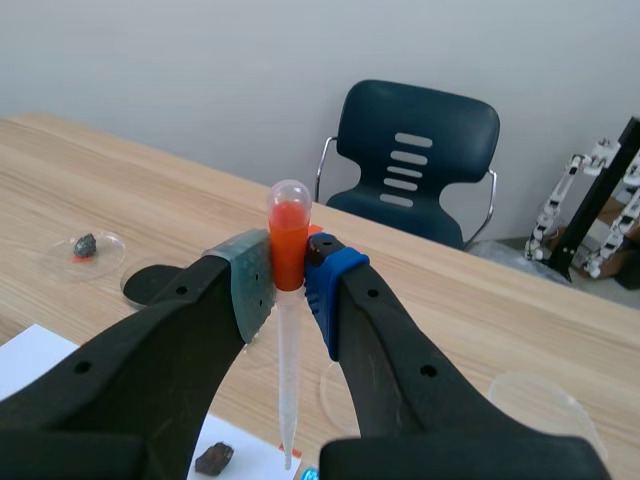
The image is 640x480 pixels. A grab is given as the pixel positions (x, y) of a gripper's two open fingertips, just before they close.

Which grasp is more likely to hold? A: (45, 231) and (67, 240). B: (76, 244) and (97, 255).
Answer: B

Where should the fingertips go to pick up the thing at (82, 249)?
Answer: [[73, 242], [100, 257]]

